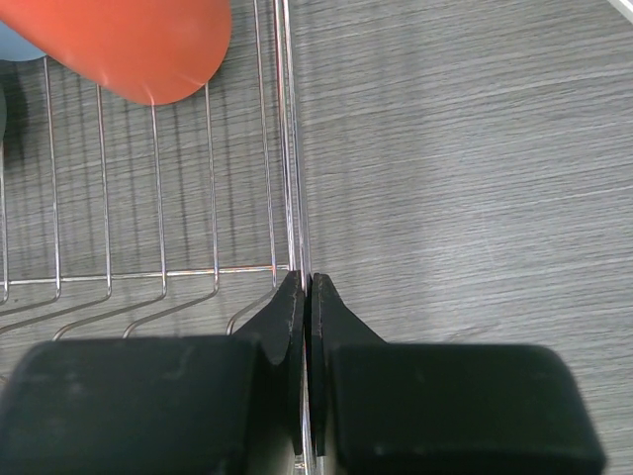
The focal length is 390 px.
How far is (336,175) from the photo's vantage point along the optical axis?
22.5 centimetres

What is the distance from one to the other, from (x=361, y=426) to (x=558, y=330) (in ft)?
0.78

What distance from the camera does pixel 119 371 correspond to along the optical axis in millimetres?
32

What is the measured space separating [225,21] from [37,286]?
0.641 ft

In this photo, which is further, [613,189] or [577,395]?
[613,189]

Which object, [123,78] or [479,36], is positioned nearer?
[123,78]

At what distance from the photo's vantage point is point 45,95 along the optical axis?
0.769ft

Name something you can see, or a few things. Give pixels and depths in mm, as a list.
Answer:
- orange mug (138, 40): 152 mm

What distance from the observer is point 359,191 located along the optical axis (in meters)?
0.23

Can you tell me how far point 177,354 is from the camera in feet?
0.11

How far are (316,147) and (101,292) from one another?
6.26 inches

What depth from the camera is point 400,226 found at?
8.81 inches

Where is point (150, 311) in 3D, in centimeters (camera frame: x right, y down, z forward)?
(-10.2, 4.5, 23.6)

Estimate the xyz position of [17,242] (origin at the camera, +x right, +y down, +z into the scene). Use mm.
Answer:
(-188, 4, 239)

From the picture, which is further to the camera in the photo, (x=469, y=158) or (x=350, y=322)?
(x=469, y=158)

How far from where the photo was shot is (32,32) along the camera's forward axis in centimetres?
13.7

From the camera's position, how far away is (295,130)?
8.82 inches

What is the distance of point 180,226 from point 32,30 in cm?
11.9
